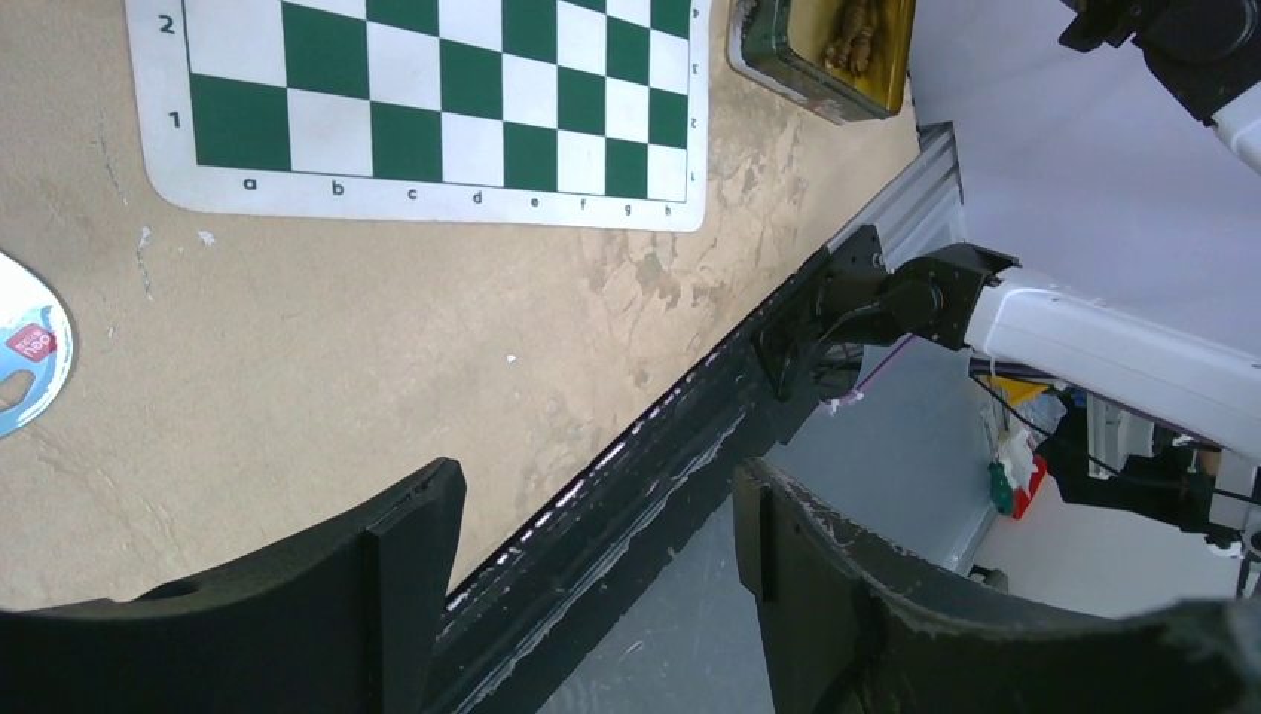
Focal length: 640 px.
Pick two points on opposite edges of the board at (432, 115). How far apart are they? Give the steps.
Actual size ≈ 33.4 cm
Endpoints: (139, 115), (707, 115)
Size in the image = 707 − 139 = 568 px
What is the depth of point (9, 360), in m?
0.240
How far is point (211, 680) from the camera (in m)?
0.059
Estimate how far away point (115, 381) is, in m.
0.262
